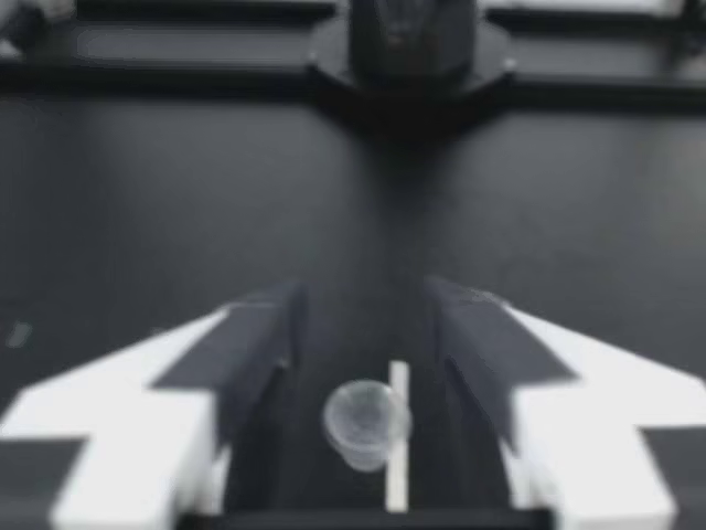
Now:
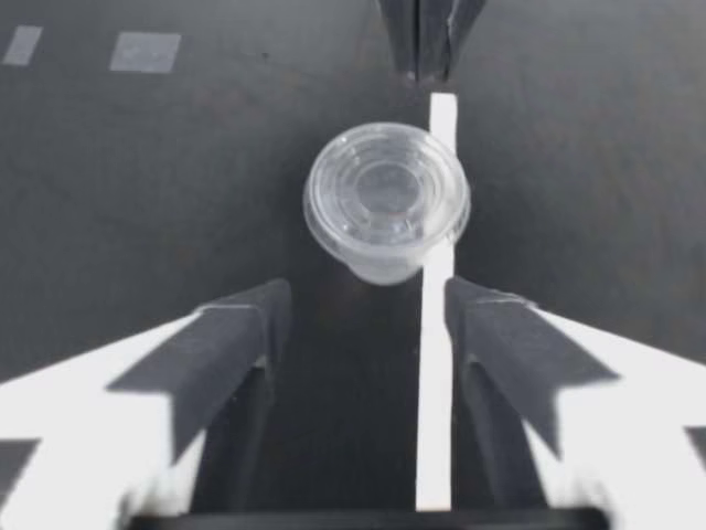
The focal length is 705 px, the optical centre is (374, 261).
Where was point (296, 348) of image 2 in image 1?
[318, 508]
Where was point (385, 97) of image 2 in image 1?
[366, 365]
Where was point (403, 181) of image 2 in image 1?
[375, 412]
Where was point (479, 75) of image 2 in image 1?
[420, 352]
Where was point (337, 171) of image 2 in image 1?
[340, 407]
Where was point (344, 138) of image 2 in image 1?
[344, 390]
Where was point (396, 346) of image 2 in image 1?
[374, 505]
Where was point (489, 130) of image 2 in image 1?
[425, 383]
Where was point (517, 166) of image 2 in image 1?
[442, 403]
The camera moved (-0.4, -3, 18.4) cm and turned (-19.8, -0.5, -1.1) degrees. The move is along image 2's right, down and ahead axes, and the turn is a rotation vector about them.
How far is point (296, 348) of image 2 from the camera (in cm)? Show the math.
Match in image 1: (318, 508)
Lens distortion: small
With the camera's turn undone = (318, 508) rotated by (19.8, 0.5, 1.1) degrees = (325, 254)
Disparity in y = 254 - 348 = -94 px
Pixels from centre = 254 - 261 = -7 px
Depth = (focal length * move down - pixels from centre * move ahead) / disparity = (705 * (-3) - (-7) * 18.4) / (-94) = (-2115 - (-128.8)) / (-94) = -1986.2 / (-94) = 21.1 cm
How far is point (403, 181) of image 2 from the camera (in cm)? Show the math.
Match in image 1: (375, 412)
Lens distortion: small
With the camera's turn undone = (375, 412) rotated by (19.8, 0.5, 1.1) degrees = (381, 166)
Disparity in x = 381 - 403 = -22 px
Pixels from centre = 381 - 374 = 7 px
Depth = (focal length * move right - pixels from centre * move ahead) / disparity = (705 * (-0.4) - 7 * 18.4) / (-22) = (-282 - 128.8) / (-22) = -410.8 / (-22) = 18.7 cm
